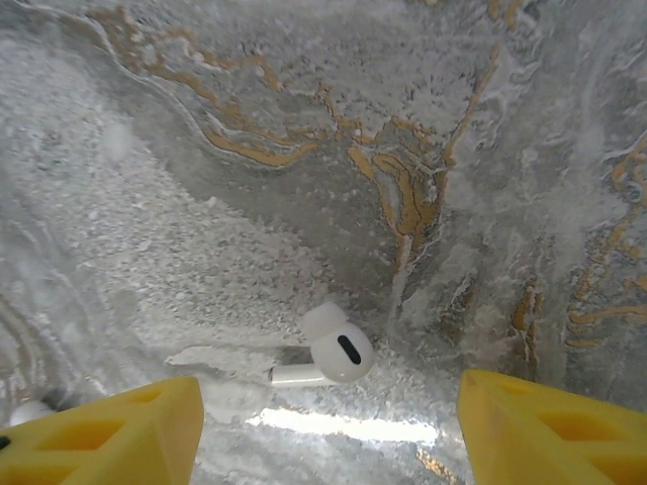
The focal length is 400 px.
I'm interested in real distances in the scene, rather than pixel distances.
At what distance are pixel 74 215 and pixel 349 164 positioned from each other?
99 millimetres

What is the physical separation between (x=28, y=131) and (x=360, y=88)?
11.8 centimetres

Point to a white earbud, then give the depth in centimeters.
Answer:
(329,352), 9.9 centimeters

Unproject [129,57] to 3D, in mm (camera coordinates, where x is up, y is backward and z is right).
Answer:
(57, -121, -60)

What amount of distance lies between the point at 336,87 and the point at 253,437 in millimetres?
108

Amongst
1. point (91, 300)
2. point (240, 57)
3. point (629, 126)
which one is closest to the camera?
point (629, 126)

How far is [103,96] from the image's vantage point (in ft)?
0.412

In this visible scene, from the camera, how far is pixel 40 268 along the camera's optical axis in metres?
0.144

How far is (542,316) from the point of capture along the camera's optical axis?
9.6cm

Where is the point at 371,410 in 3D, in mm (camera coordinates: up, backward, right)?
(-48, -112, 13)

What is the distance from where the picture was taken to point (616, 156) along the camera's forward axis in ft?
0.285

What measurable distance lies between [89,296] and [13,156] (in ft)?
0.190

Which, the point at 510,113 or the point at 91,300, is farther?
the point at 91,300

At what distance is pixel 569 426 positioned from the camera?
7.2cm

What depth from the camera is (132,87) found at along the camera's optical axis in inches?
4.80

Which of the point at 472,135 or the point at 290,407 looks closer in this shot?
the point at 472,135

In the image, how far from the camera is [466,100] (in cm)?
9.5

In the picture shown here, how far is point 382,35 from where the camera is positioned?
3.87 inches
